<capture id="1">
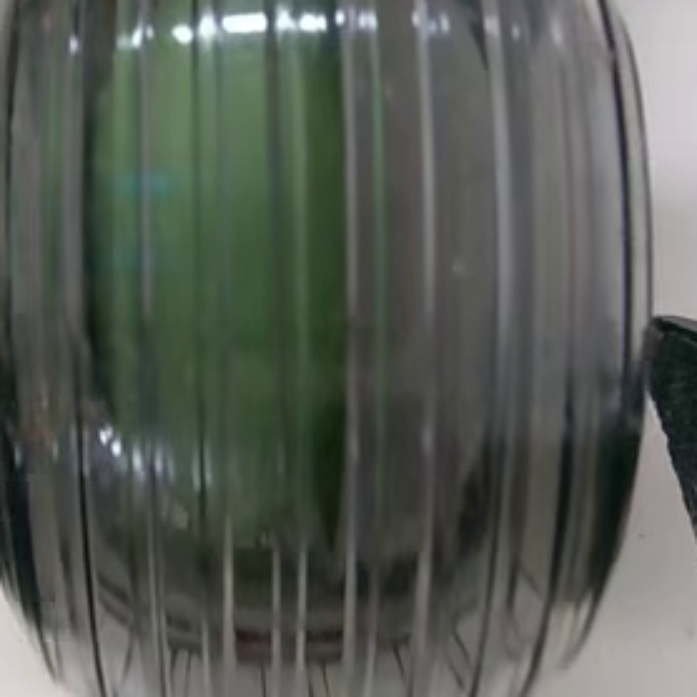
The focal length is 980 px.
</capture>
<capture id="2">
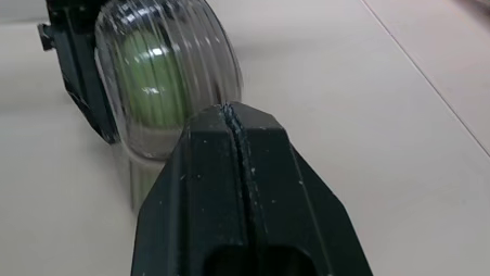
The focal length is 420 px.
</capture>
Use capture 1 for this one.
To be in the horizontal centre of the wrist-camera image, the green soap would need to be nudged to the right.
